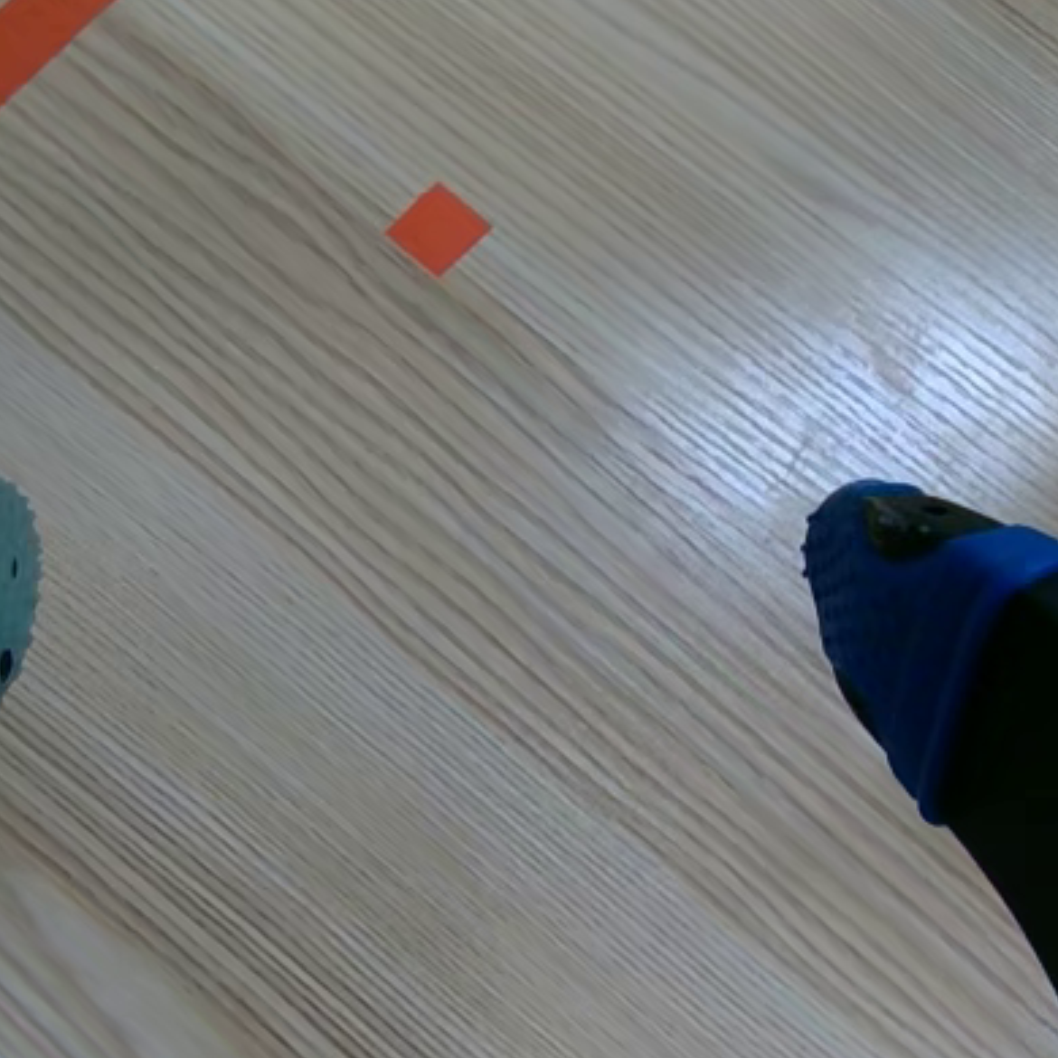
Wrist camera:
Is the small orange-red square at (440, 226) more than 0.33 inches wide, edge to edge?
=> yes
What's the depth to the small orange-red square at (440, 226)?
=> 10.7 inches
